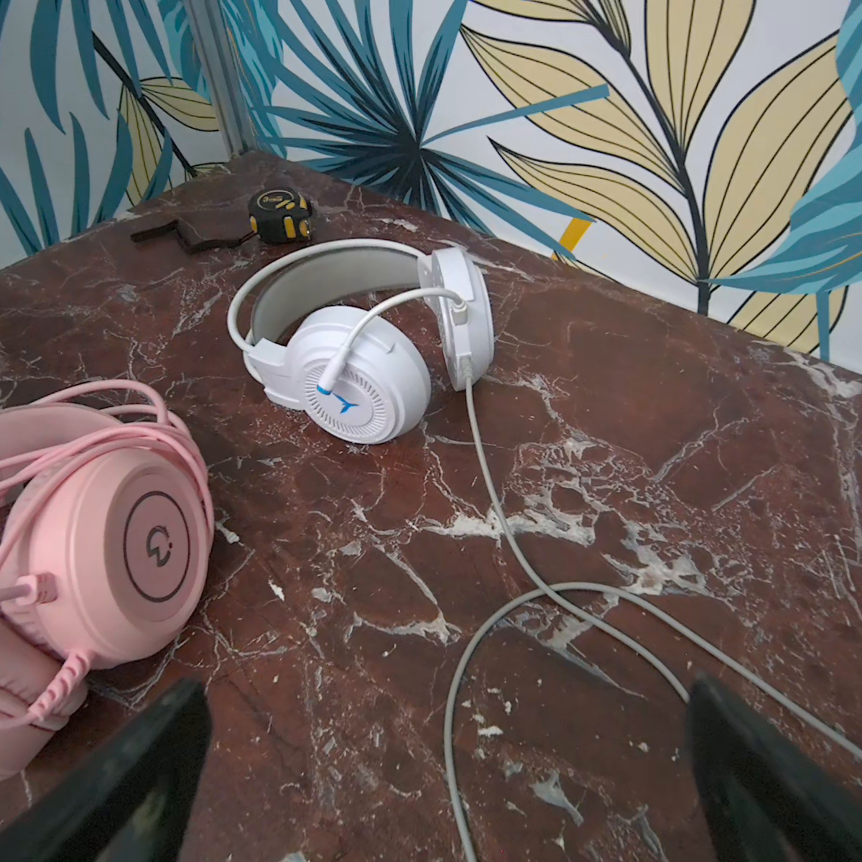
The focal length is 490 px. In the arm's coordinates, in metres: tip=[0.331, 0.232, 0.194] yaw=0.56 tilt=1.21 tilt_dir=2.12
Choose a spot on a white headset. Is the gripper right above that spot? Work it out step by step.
White headset: at (347, 372)
Spot straight below the gripper: (427, 817)
Offset right in the image ≈ -0.052 m
Offset up in the image ≈ 0.196 m
Image right, in the arm's axes = (cos(yaw), sin(yaw)) = (cos(0.56), sin(0.56)) = (0.847, 0.531)
Image up, in the arm's axes = (-sin(yaw), cos(yaw)) = (-0.531, 0.847)
Move = offset right * image right + offset up * image up = -0.052 * (0.847, 0.531) + 0.196 * (-0.531, 0.847) = (-0.148, 0.138) m
Target = tip + move = (0.331, 0.232) + (-0.148, 0.138) = (0.183, 0.370) m
Distance to move = sqrt((-0.148)^2 + 0.138^2) = 0.202 m
Lined up (within 0.02 m)? 0.202 >= 0.02, so no
